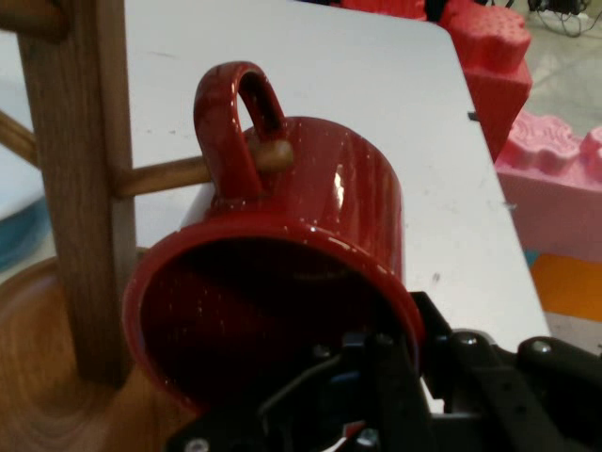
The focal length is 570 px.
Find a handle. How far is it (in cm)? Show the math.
Pixel: (220, 137)
Endpoints: (218, 65), (263, 191)
Size in the image = sqrt((263 - 218)^2 + (191 - 65)^2) = 134 px
True size: about 3.5 cm
Distance from the camera = focal length * true size / size in the image = 570 * 3.5 / 134 = 14.9 cm
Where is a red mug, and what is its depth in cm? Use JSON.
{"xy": [280, 264], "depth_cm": 23.0}
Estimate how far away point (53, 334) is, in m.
0.301
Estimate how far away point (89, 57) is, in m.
0.163
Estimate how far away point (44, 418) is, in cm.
27.1
